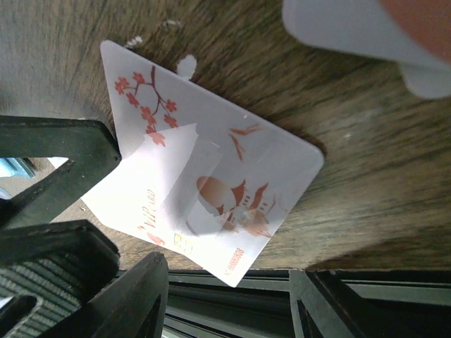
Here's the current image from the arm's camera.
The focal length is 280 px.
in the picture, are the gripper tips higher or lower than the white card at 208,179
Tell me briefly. The gripper tips are lower in the picture.
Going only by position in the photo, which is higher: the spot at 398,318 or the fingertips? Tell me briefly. In the photo, the fingertips appear higher than the spot at 398,318.
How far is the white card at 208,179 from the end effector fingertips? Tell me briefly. The separation between the fingertips and the white card at 208,179 measures 3.9 centimetres.
